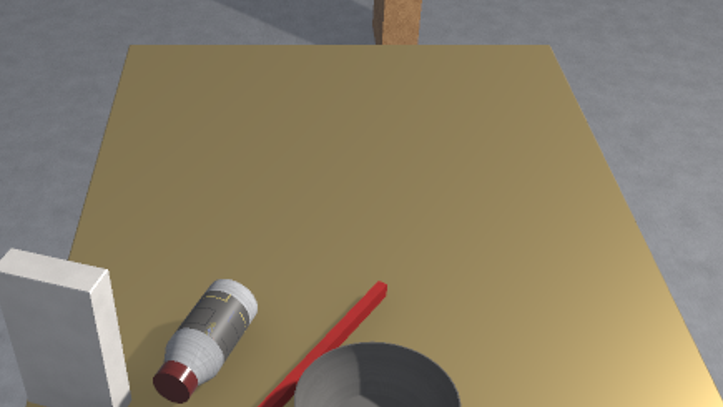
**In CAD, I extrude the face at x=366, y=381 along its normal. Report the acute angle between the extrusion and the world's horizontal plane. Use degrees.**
48°

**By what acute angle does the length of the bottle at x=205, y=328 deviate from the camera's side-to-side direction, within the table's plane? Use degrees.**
70°

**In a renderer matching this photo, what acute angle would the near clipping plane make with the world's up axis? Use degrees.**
36°

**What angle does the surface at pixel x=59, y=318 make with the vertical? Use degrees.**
0°

